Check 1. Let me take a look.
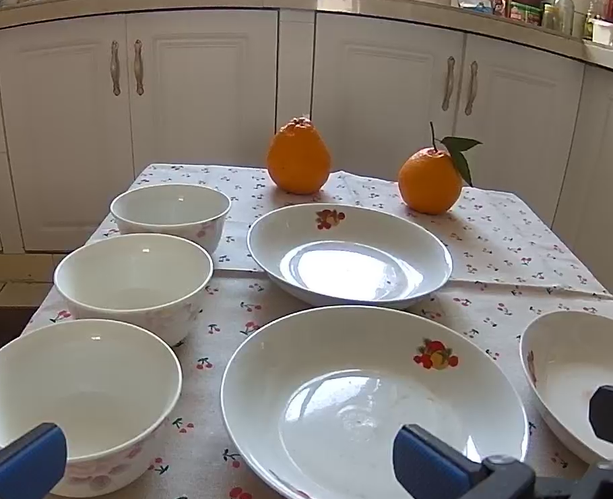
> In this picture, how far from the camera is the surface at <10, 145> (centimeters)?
120
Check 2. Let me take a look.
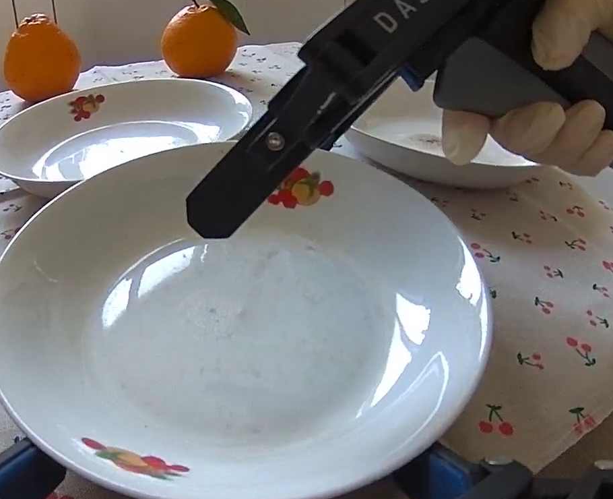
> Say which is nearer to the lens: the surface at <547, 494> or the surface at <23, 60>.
surface at <547, 494>
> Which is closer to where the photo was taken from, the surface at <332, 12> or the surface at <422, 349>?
surface at <422, 349>
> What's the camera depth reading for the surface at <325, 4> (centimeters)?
125
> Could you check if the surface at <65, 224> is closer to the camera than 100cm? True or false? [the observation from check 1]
false
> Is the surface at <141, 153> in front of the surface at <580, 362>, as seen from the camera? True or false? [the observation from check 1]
false
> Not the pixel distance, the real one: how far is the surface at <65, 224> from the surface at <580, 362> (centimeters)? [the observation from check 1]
134
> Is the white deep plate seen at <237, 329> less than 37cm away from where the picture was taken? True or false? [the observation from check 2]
true
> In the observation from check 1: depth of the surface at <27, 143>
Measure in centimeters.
120
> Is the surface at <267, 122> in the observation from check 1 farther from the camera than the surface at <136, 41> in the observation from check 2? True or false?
true
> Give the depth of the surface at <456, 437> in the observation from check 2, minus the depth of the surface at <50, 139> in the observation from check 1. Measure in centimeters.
-105
